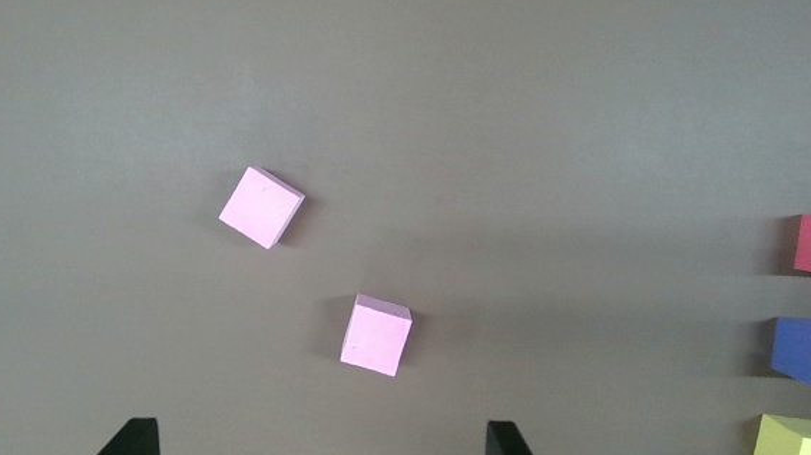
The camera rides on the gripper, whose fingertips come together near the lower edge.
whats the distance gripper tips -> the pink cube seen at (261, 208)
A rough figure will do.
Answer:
about 17 in
